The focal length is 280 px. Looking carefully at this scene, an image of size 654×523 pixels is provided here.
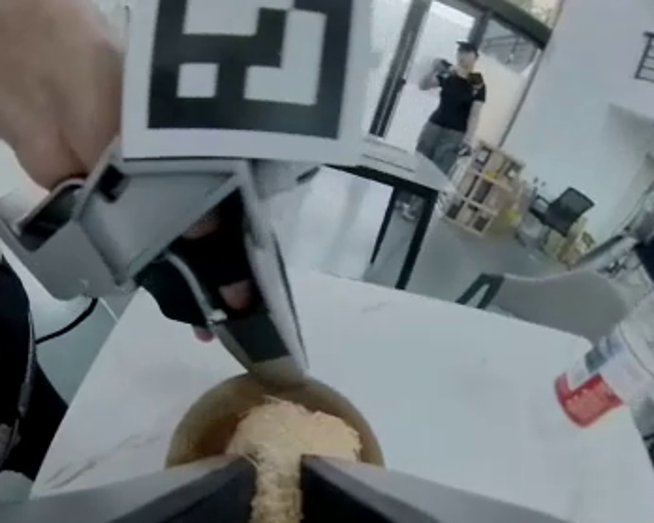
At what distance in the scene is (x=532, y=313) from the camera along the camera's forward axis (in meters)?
0.818

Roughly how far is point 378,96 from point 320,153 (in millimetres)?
4137

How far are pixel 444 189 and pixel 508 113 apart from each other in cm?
369.4

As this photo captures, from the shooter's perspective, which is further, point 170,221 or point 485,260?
point 485,260

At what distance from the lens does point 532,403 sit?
10.26 inches

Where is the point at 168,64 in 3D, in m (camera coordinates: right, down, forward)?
(-0.045, -0.062, 0.071)

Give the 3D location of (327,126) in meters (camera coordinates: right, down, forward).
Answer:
(0.001, -0.043, 0.089)

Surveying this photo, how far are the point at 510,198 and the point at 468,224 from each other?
56.3 centimetres

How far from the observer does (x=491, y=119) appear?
139.64 inches

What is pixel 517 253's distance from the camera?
10.447ft

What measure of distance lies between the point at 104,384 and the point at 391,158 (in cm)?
110.8

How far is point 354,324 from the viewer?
11.13 inches

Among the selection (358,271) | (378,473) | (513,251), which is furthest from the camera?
(513,251)

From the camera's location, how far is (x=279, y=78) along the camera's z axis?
0.081 metres

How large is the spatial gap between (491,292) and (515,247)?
3088mm

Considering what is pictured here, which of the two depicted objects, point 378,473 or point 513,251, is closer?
point 378,473

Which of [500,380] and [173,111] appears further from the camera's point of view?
[500,380]

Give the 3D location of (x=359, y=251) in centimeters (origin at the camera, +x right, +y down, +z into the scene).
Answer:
(23.2, -7.4, 201.7)

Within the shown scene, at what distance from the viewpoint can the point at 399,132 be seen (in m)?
3.792

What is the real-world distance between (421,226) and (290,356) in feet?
3.283

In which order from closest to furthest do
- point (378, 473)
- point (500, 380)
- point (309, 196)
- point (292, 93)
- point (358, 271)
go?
1. point (378, 473)
2. point (292, 93)
3. point (500, 380)
4. point (358, 271)
5. point (309, 196)

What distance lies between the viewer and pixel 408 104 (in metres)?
3.586

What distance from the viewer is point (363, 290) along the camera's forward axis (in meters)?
0.333
